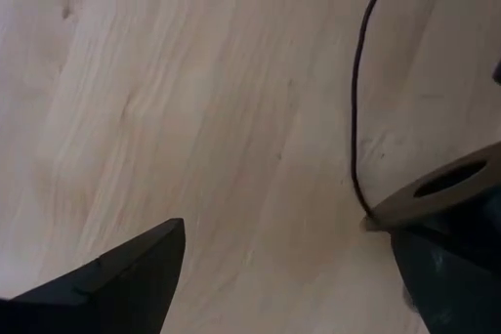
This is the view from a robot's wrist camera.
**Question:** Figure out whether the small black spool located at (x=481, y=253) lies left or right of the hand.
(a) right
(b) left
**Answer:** (a)

